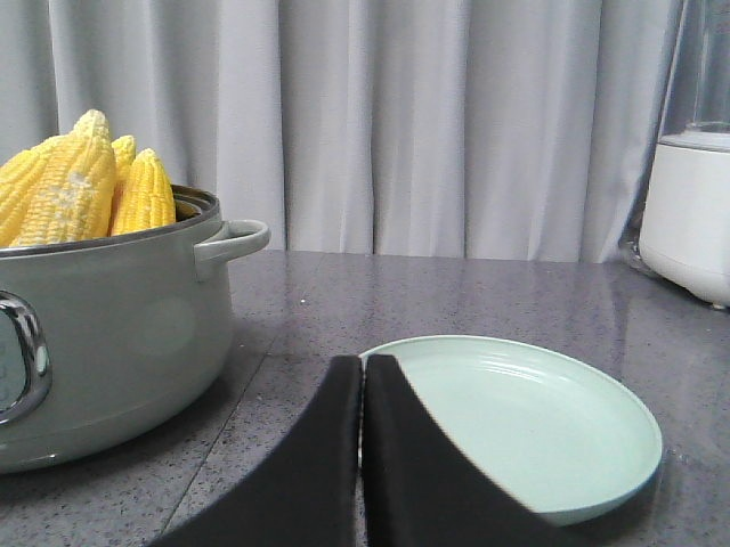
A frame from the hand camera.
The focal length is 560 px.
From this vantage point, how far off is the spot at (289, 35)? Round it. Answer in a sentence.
The spot at (289, 35) sits about 73 centimetres away.
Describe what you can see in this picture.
A grey-green pot filled with yellow corn, an empty pale green plate and a white appliance sit on a dark speckled surface in front of a light grey curtain.
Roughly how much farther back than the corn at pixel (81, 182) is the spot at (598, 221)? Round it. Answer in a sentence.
The spot at (598, 221) is 39 centimetres farther back.
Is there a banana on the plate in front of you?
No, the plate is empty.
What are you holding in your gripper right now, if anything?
Nothing visible.
